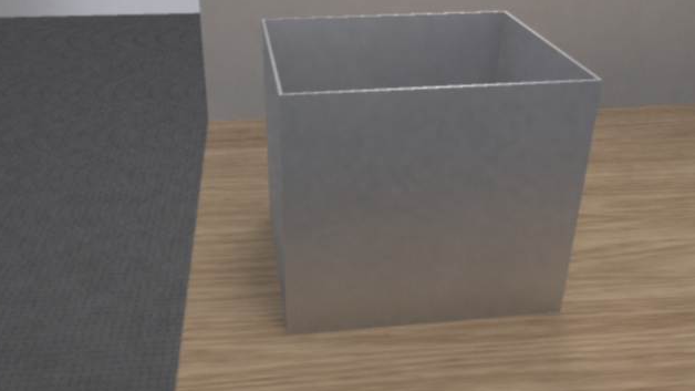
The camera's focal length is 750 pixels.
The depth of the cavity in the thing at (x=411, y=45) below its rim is 20.1 cm.
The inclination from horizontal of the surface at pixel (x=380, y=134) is 90 degrees.
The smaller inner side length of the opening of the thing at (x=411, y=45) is 19.8 cm.
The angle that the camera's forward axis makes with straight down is 62 degrees.
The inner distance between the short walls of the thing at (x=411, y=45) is 22.7 cm.
